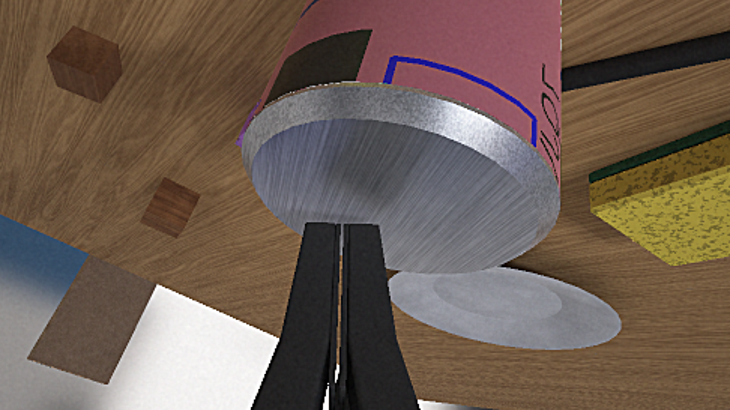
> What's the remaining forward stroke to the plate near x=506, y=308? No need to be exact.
approx. 18 cm
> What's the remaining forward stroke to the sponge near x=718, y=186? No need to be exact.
approx. 8 cm
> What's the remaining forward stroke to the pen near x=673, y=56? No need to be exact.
approx. 8 cm
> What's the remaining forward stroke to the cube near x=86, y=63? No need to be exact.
approx. 15 cm
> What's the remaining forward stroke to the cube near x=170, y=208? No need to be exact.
approx. 20 cm
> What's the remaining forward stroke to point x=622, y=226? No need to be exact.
approx. 9 cm
